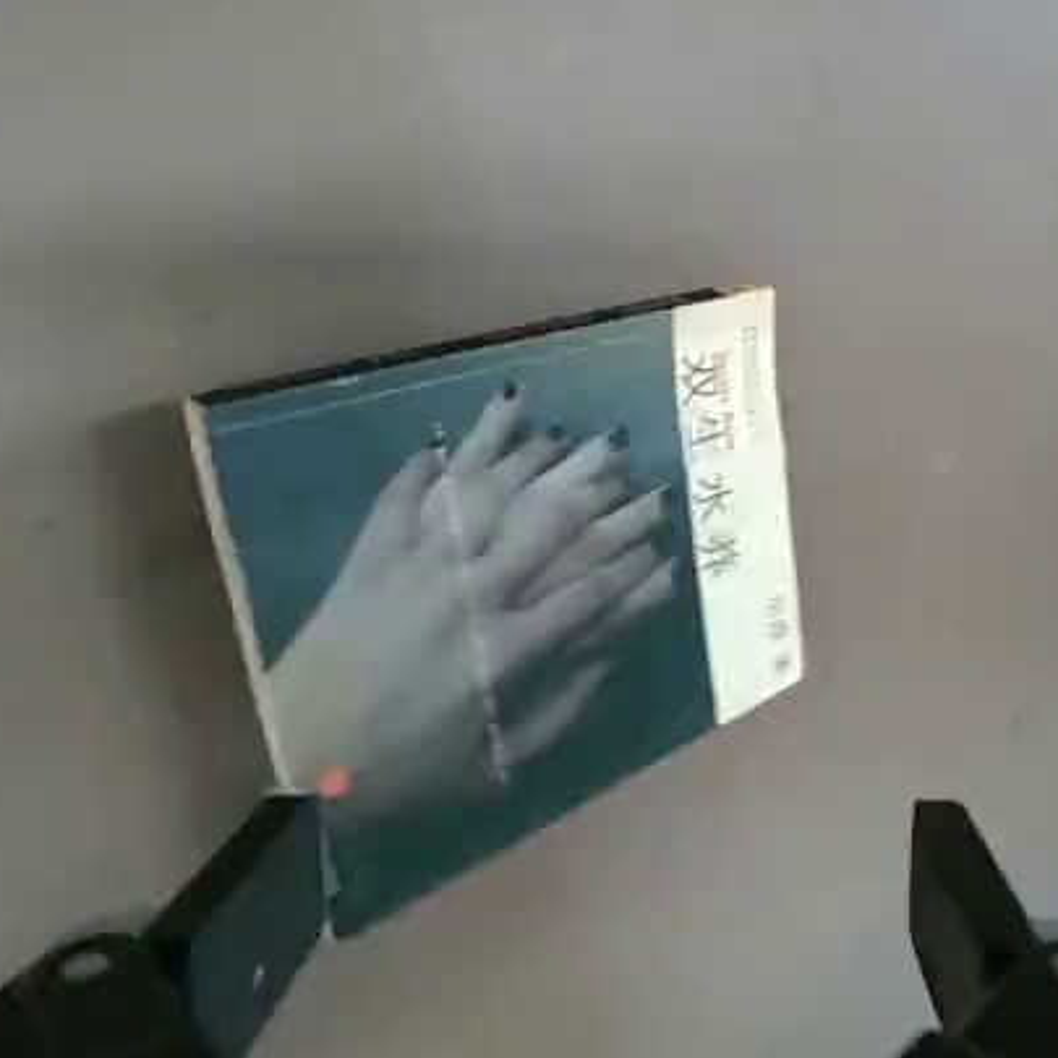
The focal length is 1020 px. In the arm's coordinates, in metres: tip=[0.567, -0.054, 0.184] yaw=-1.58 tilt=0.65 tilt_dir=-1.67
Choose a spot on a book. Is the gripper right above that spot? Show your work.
Book: pixel (492, 604)
Where the gripper would land: (315, 590)
Error right in the picture ≈ 0.056 m
Error up in the picture ≈ -0.016 m
Picture right, in the arm's axes = (cos(yaw), sin(yaw)) = (cos(-1.58), sin(-1.58)) = (-0.009, -1.000)
Picture up, in the arm's axes = (-sin(yaw), cos(yaw)) = (1.000, -0.009)
Move = error right · picture right + error up · picture up = 0.056 · (-0.009, -1.000) + (-0.016) · (1.000, -0.009) = (-0.017, -0.056) m
Goal = tip + move = (0.567, -0.054) + (-0.017, -0.056) = (0.550, -0.110) m
Distance to move = √((-0.017)² + (-0.056)²) = 0.059 m
Lined up (within 0.02 m)? 0.059 ≥ 0.02, so no
